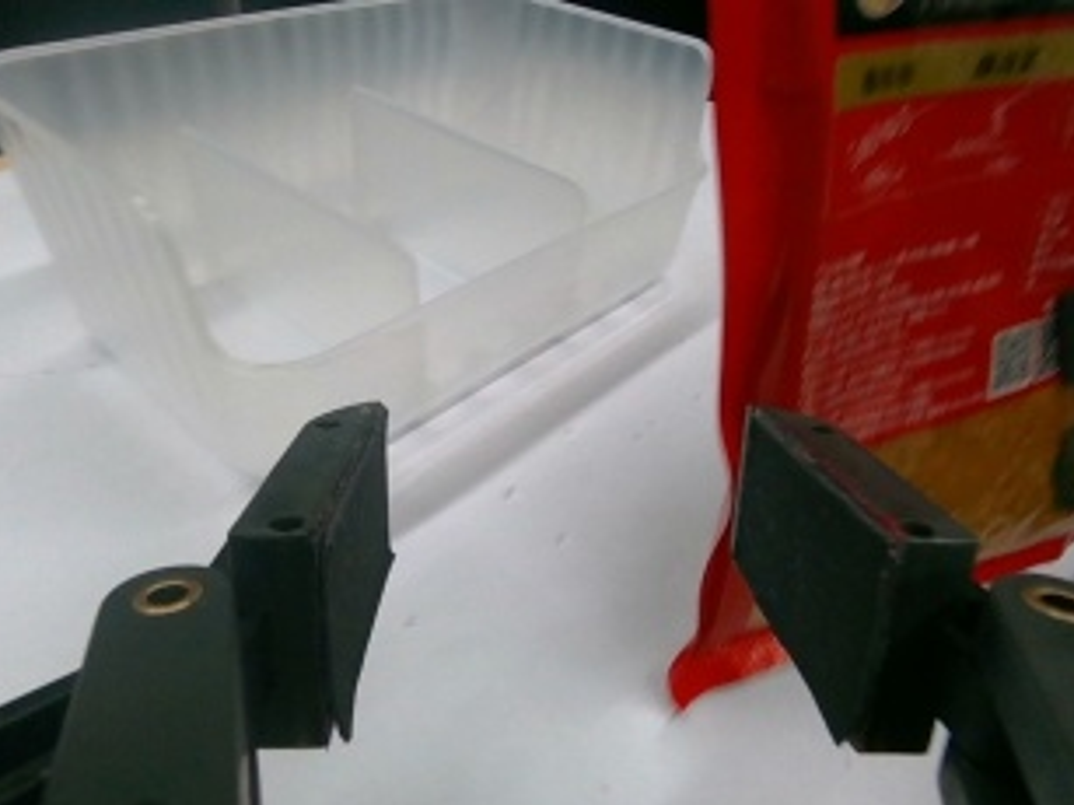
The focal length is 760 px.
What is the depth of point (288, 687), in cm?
7.3
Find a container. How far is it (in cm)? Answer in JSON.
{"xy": [344, 225], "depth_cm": 22.6}
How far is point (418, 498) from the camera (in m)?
0.23
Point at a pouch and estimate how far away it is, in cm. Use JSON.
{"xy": [956, 264], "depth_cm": 14.2}
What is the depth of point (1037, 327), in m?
0.16
